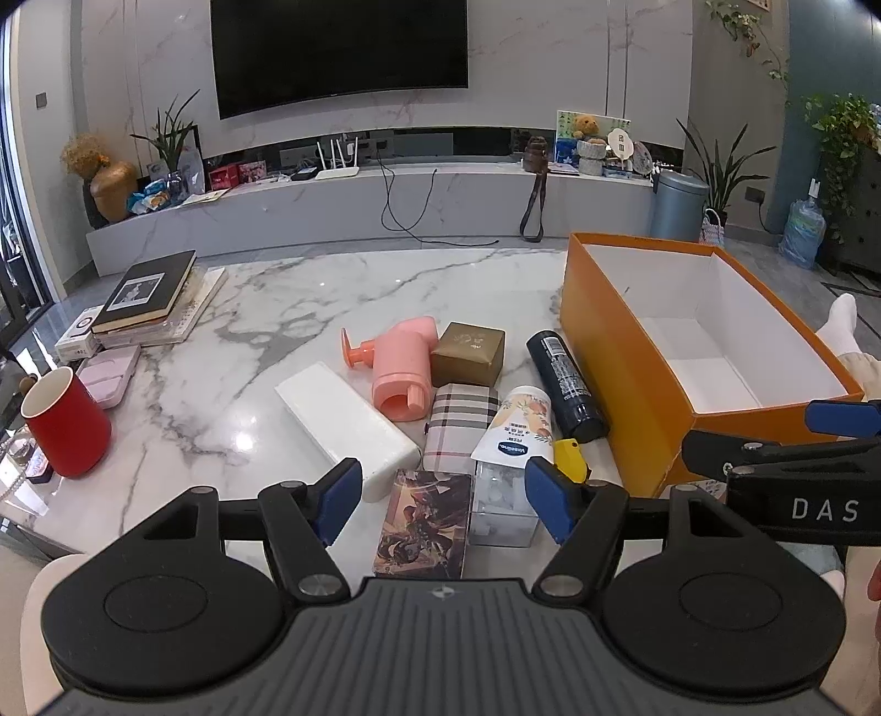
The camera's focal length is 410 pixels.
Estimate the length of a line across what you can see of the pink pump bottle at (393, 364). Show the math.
True size ≈ 9.0 cm
Edges: (388, 330), (402, 421)
Apparent size = √((402 − 388)² + (421 − 330)²) = 92 px
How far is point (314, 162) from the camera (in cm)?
179.9
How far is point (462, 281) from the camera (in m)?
0.589
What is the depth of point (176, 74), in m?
1.391
